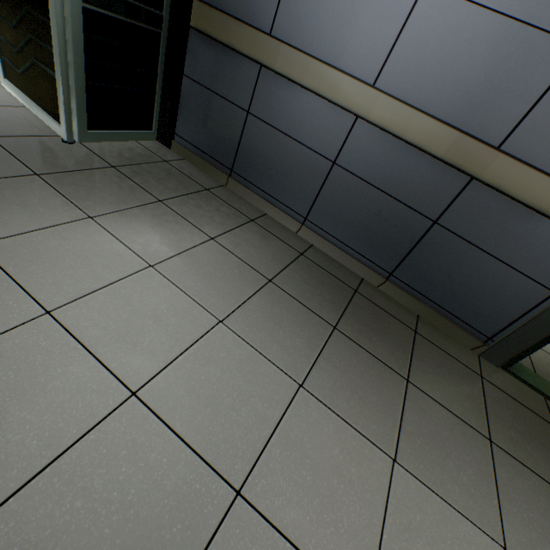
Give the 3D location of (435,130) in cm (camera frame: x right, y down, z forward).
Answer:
(94, -85, 161)

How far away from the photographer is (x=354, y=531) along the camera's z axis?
0.96 meters

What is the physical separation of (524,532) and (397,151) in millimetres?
2029

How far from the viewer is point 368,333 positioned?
176cm

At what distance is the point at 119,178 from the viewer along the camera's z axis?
2006 mm

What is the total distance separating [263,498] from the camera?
0.93m

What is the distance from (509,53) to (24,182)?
2.73m

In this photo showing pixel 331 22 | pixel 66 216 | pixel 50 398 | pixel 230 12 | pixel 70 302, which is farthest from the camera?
pixel 230 12

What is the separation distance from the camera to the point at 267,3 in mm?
1819

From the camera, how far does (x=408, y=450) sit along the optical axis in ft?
4.14

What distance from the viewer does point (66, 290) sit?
1.22 m

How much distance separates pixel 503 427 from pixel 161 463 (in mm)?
1854

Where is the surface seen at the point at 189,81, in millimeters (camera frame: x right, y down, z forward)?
(-722, -1636, 2322)

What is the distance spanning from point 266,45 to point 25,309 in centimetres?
209

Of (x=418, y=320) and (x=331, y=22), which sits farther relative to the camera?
(x=418, y=320)

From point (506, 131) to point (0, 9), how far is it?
11.4 feet

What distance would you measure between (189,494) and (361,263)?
1835 mm

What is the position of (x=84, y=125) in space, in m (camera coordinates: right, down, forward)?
(-1.47, -1.15, 2.12)

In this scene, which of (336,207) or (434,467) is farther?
(336,207)

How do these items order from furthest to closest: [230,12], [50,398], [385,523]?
[230,12]
[385,523]
[50,398]

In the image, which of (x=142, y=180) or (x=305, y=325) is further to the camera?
(x=142, y=180)

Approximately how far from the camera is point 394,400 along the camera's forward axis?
56.9 inches

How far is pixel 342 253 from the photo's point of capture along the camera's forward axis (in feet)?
7.41
